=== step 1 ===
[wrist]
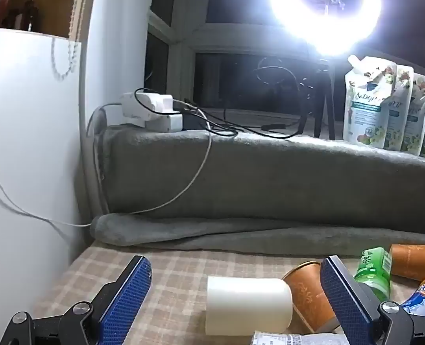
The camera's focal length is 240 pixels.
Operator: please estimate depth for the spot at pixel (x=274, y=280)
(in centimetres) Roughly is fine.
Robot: around 26cm
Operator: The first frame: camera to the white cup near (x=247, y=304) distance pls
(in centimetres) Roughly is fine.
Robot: around 23cm
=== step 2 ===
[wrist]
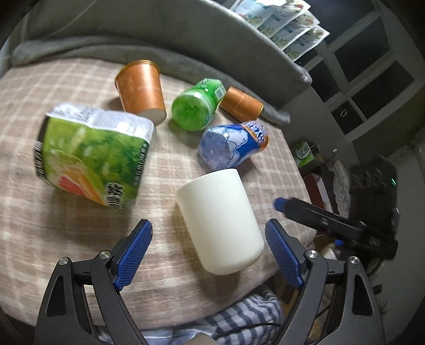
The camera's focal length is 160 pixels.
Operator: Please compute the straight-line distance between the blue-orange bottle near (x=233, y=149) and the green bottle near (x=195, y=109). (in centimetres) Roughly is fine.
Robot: around 8cm
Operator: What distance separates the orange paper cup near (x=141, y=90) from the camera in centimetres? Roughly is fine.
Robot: around 17cm
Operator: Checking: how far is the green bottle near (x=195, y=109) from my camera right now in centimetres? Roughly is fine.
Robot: around 22cm
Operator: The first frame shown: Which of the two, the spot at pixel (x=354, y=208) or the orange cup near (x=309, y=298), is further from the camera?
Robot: the spot at pixel (x=354, y=208)
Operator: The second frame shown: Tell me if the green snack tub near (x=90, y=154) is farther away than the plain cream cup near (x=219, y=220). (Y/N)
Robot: N
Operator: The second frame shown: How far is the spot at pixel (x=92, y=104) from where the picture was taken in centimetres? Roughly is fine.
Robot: around 18cm
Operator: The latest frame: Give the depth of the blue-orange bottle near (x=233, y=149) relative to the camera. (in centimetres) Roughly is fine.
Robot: around 21cm
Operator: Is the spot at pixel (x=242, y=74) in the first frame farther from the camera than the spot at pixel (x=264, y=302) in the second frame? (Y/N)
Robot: Y
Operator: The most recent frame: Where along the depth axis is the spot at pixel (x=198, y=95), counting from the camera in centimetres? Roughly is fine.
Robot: around 21cm
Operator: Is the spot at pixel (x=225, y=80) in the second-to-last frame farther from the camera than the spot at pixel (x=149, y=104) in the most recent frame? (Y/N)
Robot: Y
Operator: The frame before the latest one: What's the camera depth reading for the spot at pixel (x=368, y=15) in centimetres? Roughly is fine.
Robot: around 38cm
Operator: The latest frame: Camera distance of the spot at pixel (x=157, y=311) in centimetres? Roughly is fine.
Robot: around 12cm
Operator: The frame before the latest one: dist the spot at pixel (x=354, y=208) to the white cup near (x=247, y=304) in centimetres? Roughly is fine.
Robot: around 31cm
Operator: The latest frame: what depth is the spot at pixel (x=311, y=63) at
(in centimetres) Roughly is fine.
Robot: around 97cm
